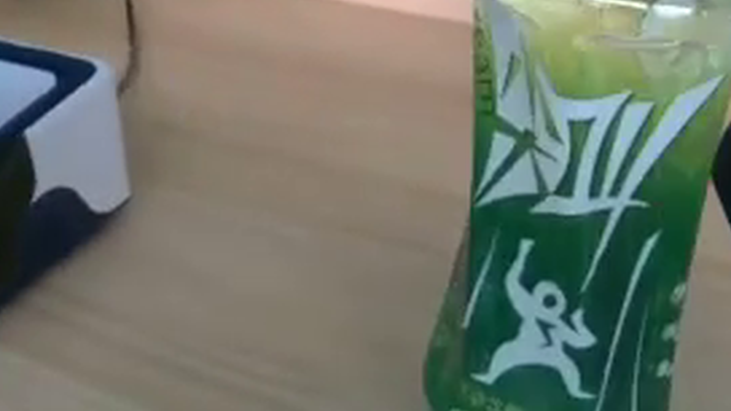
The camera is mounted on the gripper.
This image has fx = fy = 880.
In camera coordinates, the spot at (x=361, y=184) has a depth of 41.9 centimeters.
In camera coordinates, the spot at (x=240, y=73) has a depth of 52.1 centimeters.
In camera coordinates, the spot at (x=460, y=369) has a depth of 23.6 centimeters.
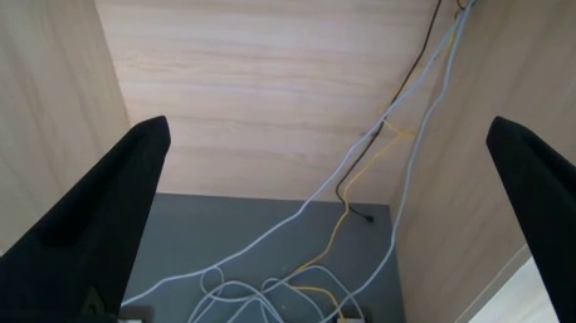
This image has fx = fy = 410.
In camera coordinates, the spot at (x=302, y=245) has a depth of 119.6 centimeters.
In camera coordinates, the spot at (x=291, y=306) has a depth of 109.6 centimeters.
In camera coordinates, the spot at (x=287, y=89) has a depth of 97.9 centimeters.
